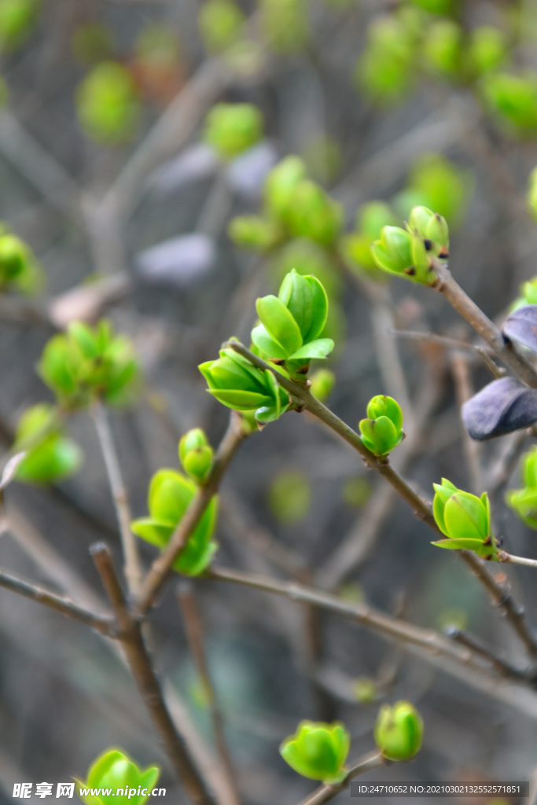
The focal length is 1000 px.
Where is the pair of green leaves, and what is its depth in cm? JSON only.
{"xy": [171, 514], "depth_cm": 21.4}
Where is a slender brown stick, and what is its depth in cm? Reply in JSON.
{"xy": [190, 517], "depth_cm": 20.2}
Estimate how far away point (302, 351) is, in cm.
17.3
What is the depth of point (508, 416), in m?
0.17
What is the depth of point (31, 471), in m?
0.27
